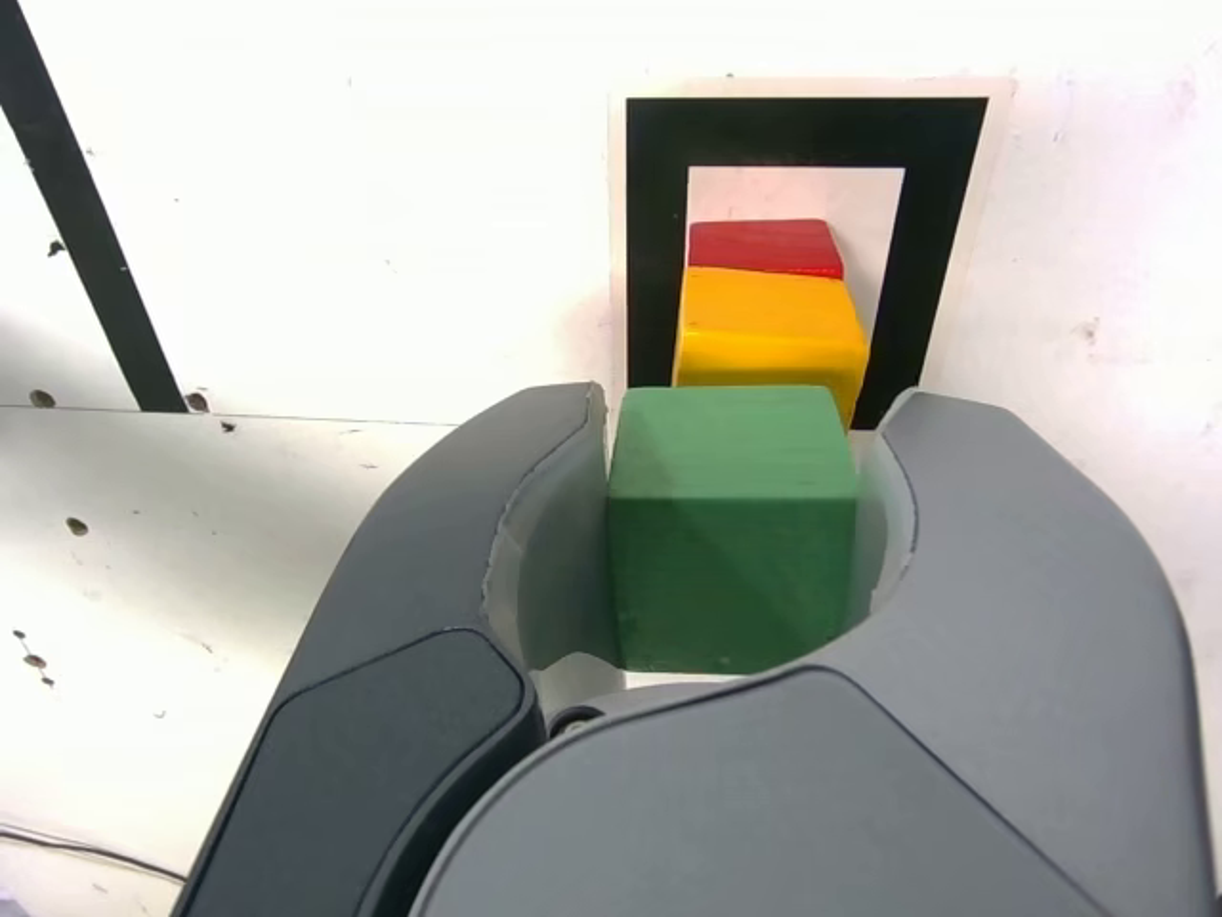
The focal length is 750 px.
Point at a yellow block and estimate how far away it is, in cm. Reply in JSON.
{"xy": [753, 329], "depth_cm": 16.2}
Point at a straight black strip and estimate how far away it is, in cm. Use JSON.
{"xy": [31, 106], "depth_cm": 22.4}
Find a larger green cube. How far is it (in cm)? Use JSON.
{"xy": [722, 505], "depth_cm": 11.9}
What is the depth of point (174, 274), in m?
0.25
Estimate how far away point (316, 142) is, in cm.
22.2
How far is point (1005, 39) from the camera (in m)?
0.19
